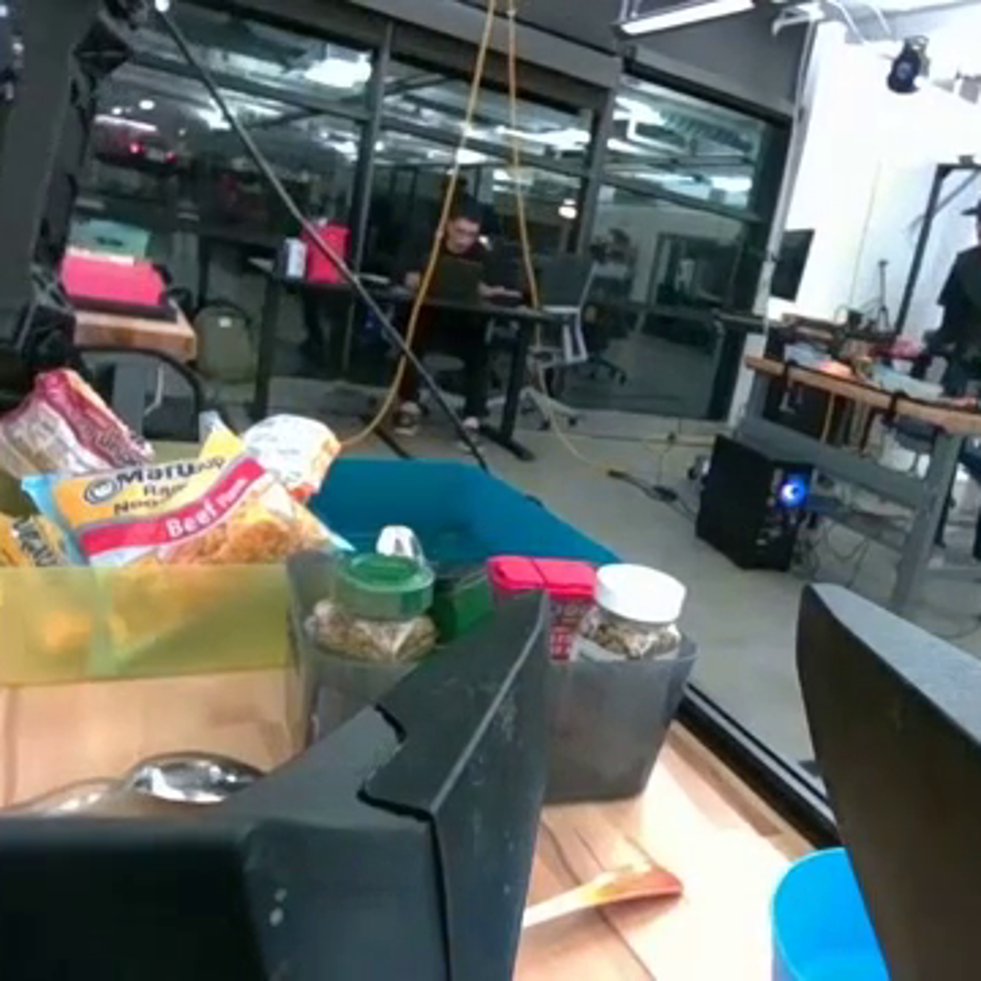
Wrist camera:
is the blue bin at 821,930 on the gripper's right side
Yes or no?
Yes.
How far past the fingertips, in the pointing direction, is the blue bin at 821,930, in millimetres? Roughly is fine. Leave out the unit.
166
From what the wrist cam shows, up or down to be dead-on the blue bin at 821,930?
down
